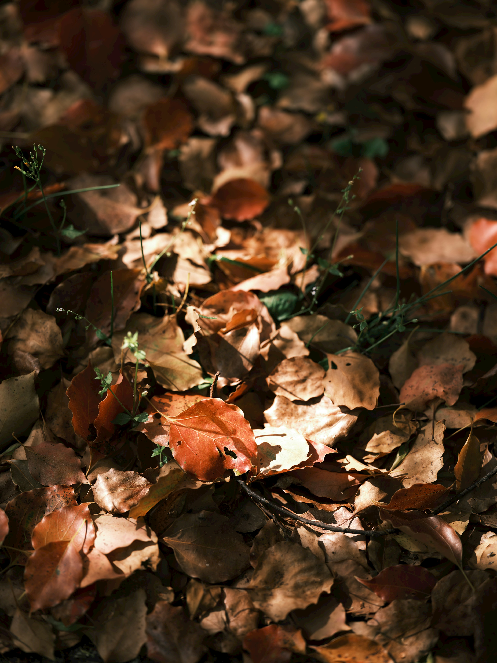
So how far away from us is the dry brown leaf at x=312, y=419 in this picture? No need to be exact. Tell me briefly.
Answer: I'd say 465mm.
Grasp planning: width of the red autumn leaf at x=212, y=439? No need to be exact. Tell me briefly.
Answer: I'd put it at 57mm.
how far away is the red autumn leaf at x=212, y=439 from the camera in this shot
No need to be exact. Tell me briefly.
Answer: Roughly 436mm from the viewpoint.
